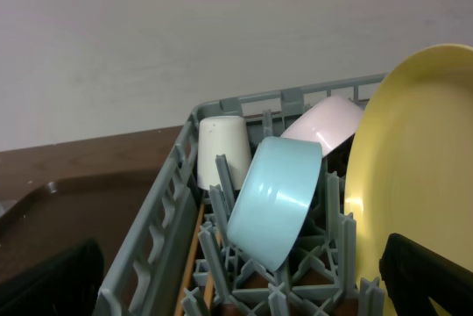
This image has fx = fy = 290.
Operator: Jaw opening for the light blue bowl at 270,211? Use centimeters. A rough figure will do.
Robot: 5 cm
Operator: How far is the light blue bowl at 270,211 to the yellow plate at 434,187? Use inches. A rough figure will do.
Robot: 4 in
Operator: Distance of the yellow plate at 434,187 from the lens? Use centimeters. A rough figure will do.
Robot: 19 cm
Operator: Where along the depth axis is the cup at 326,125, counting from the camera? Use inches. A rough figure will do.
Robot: 11 in
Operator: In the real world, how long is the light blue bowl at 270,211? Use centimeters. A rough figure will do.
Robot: 10 cm
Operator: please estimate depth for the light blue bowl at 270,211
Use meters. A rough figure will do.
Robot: 0.21 m
